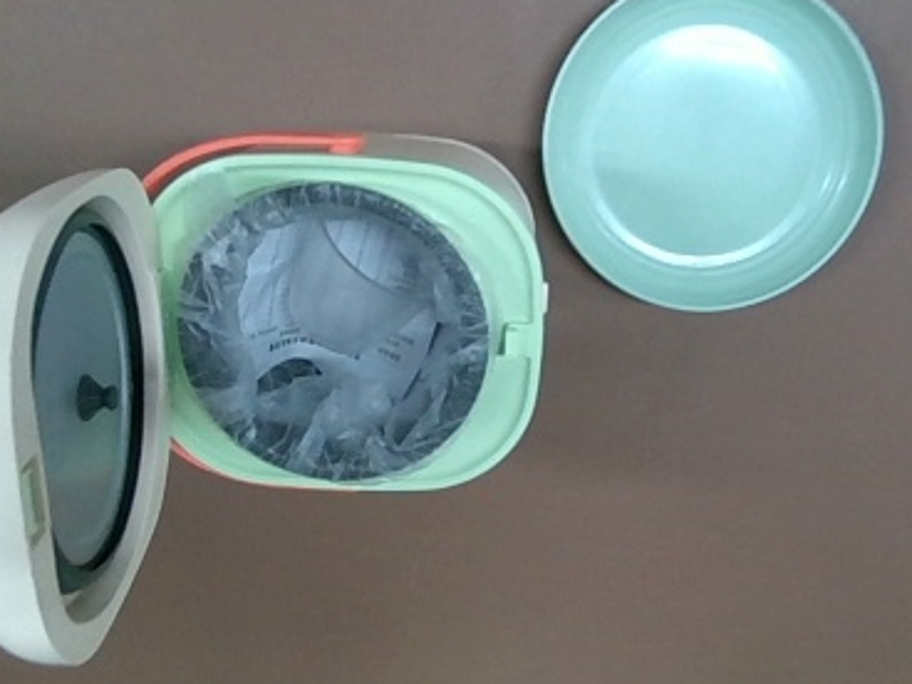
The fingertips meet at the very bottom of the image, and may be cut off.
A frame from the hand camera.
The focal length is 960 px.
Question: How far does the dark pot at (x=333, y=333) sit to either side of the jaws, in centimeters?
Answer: Left: 9.4 cm.

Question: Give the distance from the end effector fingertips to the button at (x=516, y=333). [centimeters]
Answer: About 29.8 cm.

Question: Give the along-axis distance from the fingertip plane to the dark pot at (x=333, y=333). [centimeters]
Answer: About 29.7 cm.

